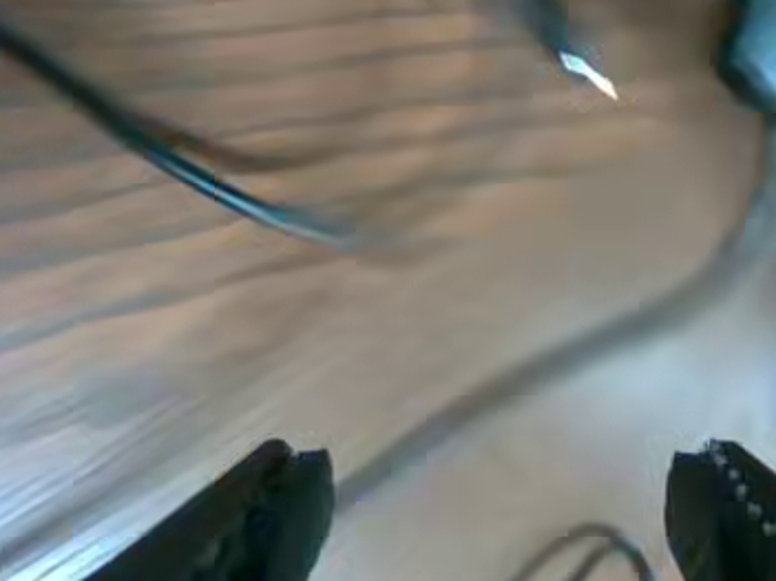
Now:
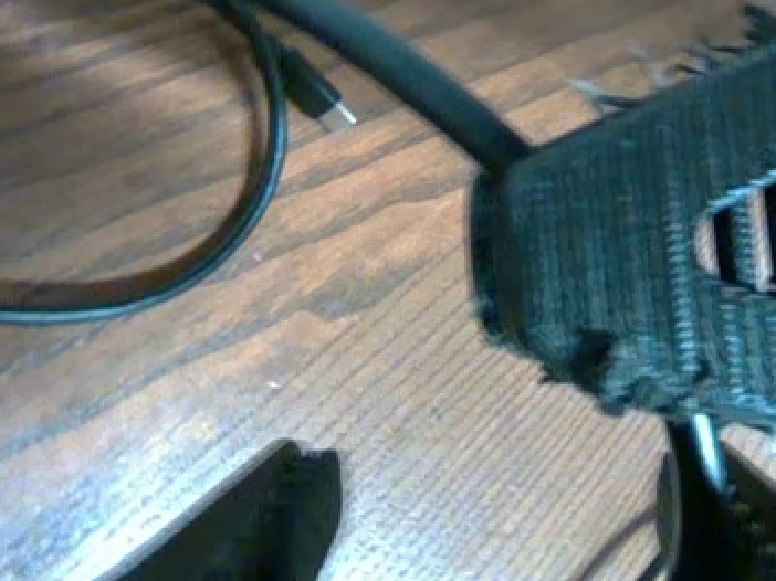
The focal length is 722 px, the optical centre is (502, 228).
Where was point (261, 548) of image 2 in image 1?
on the gripper
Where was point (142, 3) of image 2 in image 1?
out of view
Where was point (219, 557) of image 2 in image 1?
on the gripper
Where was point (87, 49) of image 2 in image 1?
out of view
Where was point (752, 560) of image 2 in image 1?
on the gripper
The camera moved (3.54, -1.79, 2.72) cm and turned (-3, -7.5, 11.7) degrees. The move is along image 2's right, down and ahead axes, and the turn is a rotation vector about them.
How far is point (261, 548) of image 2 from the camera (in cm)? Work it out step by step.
In image 1: it moves with the camera, so can't triangulate
Depth by eye ≈ 7.6 cm
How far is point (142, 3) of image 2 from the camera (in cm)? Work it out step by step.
In image 1: out of view, so can't triangulate
Depth by eye ≈ 16.8 cm
